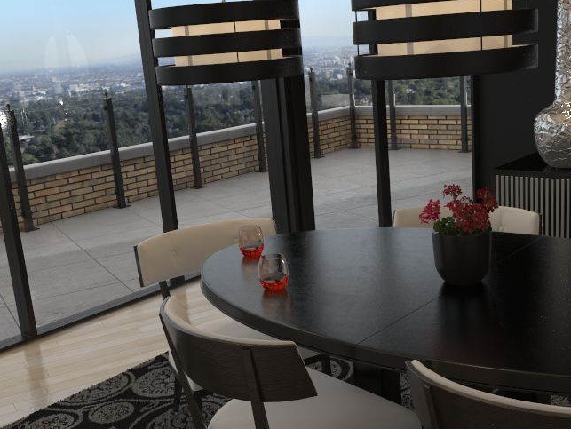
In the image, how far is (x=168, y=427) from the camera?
10.7 ft

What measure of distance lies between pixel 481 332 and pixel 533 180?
7.65ft

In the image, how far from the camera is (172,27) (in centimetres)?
282

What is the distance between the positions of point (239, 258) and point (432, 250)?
0.71 metres

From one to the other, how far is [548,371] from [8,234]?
335 centimetres

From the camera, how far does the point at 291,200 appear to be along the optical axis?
19.5 feet

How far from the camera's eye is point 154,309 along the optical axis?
15.8 feet

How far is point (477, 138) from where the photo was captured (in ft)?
16.2

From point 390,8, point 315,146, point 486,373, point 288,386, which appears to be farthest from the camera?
point 315,146

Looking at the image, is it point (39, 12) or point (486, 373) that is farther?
point (39, 12)

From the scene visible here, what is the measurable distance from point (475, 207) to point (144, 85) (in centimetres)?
309

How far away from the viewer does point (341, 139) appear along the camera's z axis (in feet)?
18.6

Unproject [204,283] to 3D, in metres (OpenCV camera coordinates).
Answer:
(-0.27, 0.24, 2.66)

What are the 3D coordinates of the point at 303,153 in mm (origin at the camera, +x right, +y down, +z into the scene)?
(135, -460, 5922)

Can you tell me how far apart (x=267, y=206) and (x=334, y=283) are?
339cm

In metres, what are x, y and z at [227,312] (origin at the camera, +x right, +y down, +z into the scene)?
(-0.18, 0.31, 2.46)

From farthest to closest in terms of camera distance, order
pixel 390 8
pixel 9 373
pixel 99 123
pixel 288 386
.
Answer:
pixel 99 123, pixel 9 373, pixel 390 8, pixel 288 386

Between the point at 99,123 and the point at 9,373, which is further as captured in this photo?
the point at 99,123

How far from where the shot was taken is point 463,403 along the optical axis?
1629 millimetres

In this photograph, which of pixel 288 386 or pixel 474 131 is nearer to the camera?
pixel 288 386

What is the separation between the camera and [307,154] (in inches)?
232

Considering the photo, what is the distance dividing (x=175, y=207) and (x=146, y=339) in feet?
3.61

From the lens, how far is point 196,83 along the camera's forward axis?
2.69 m
